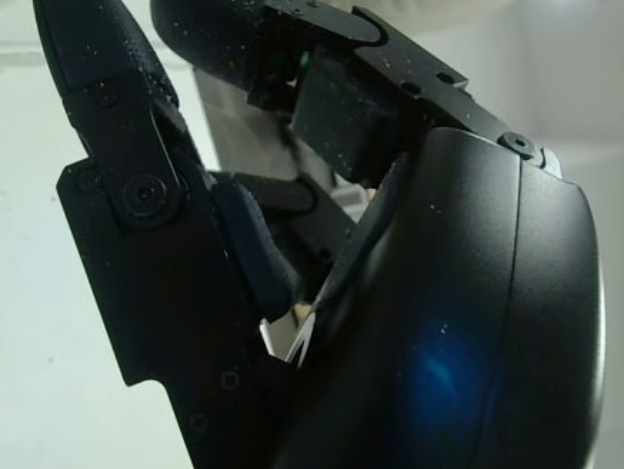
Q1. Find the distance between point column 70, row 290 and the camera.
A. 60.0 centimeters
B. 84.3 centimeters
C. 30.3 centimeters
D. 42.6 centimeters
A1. C

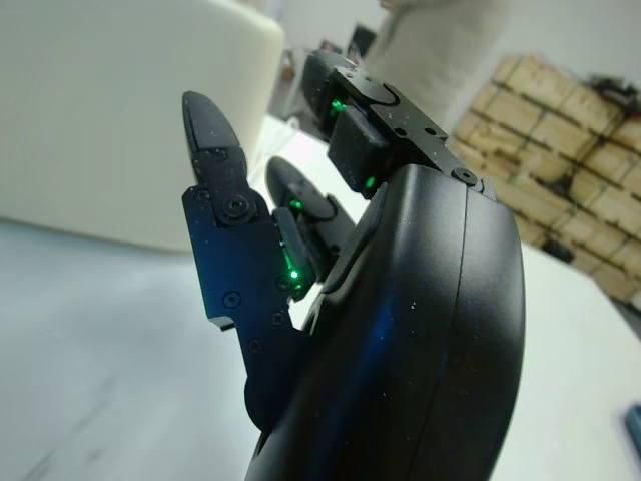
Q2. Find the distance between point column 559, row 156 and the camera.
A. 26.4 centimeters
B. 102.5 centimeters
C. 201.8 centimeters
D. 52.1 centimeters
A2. C

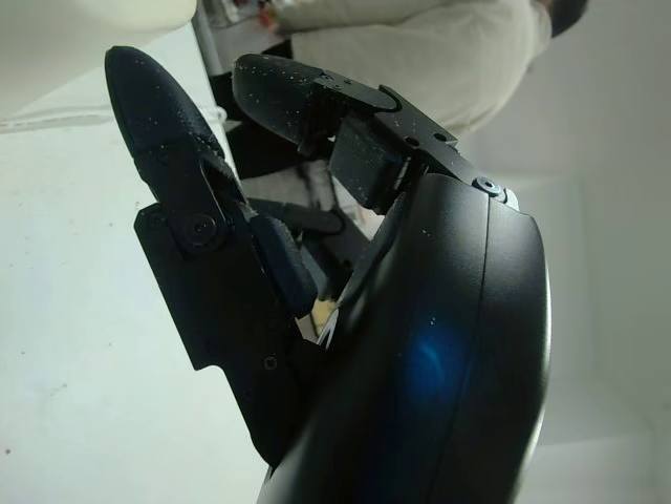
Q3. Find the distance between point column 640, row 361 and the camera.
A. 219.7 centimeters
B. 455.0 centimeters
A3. A

